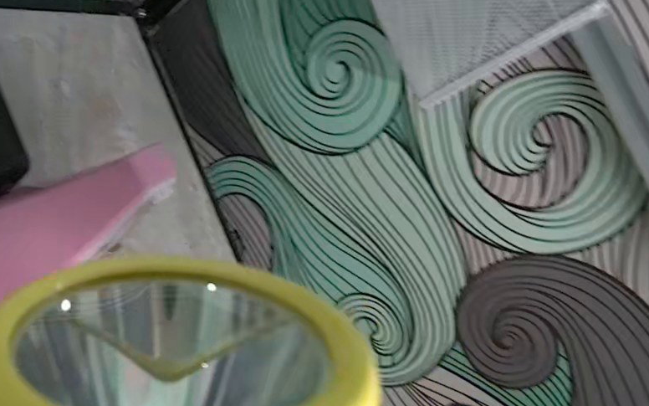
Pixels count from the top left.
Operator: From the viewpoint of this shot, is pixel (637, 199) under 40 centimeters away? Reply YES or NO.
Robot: NO
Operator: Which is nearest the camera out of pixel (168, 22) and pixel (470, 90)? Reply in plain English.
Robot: It's pixel (470, 90).
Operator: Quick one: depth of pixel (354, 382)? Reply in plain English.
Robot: About 6.9 centimeters.
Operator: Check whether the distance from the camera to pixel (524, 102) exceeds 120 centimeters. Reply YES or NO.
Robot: NO
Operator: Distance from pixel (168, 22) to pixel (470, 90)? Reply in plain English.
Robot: Roughly 40.6 centimeters.
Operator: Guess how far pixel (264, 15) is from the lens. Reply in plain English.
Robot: Looks like 72.0 centimeters.
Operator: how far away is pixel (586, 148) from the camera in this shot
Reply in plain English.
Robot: Maybe 61.5 centimeters.
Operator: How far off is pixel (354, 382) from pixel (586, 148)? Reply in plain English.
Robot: ~59.3 centimeters
